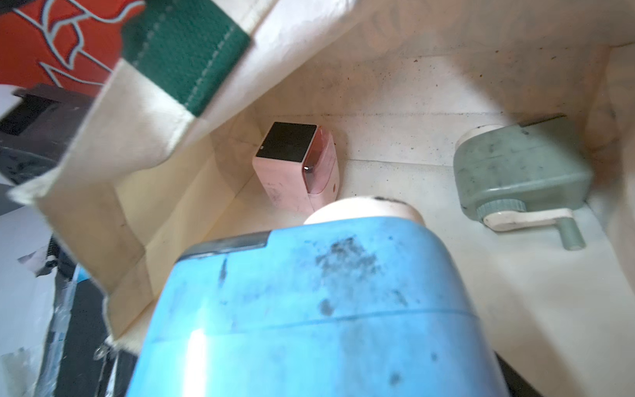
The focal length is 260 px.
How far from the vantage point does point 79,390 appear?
0.237m

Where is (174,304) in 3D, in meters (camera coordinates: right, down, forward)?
(-0.034, 0.024, 0.066)

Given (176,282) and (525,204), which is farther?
(525,204)

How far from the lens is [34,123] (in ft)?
0.715

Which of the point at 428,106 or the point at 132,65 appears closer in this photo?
the point at 132,65

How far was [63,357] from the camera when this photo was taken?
0.830ft

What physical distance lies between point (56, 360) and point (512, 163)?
41.6cm

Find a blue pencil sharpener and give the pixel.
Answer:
[319, 323]

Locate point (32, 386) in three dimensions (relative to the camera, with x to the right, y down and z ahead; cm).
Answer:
(-24.9, 15.4, 24.6)

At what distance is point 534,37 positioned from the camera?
0.172m

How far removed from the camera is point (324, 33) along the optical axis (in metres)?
0.102

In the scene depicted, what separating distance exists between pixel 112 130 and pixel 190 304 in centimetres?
8.0

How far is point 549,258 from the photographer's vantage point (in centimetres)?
17.0

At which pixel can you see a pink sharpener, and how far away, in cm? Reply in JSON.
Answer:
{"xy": [299, 166], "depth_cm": 22.1}

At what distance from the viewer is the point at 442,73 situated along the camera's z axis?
0.215 meters

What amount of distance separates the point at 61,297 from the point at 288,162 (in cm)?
27.9

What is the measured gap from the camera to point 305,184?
22.9 cm

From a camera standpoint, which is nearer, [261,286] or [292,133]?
[261,286]

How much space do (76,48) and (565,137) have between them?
2.178 ft
